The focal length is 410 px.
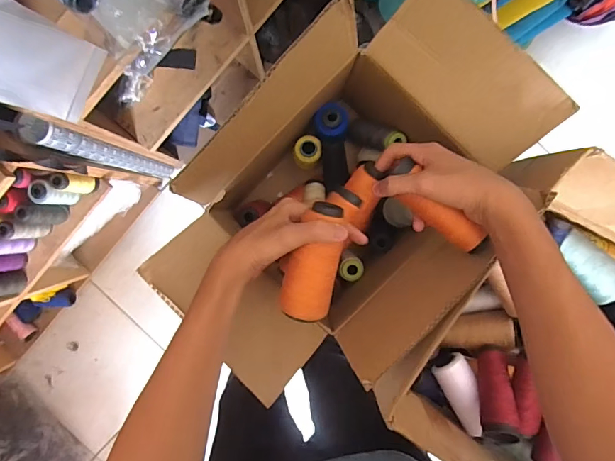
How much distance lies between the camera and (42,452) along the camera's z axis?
109.0cm

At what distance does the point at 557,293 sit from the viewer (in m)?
0.321

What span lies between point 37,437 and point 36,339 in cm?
26.7

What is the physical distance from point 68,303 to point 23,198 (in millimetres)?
515

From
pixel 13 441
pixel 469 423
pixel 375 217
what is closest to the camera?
pixel 469 423

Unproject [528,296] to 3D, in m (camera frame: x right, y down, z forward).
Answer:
(0.175, 0.052, 0.338)

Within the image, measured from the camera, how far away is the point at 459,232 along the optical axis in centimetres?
41.6

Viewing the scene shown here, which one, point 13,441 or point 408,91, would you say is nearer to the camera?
point 408,91

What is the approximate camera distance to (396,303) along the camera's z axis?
18.45 inches

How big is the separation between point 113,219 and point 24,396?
588mm

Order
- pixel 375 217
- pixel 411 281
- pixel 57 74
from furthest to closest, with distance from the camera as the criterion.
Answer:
pixel 375 217, pixel 411 281, pixel 57 74

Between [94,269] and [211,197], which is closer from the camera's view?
[211,197]

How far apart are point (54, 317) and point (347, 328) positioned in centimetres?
107.4

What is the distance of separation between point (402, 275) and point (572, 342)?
8.16 inches

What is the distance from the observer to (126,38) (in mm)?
515

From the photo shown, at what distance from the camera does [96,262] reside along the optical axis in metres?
1.157

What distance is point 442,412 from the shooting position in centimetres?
59.8

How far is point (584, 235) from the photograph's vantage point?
0.617 metres

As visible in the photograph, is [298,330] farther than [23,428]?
No

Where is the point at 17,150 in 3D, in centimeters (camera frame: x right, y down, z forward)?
(-42.3, -11.7, 57.6)

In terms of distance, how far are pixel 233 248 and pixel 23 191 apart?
0.604 m

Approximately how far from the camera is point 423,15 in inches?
17.97

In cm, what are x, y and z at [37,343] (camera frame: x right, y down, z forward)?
(-80.5, 33.7, 118.6)
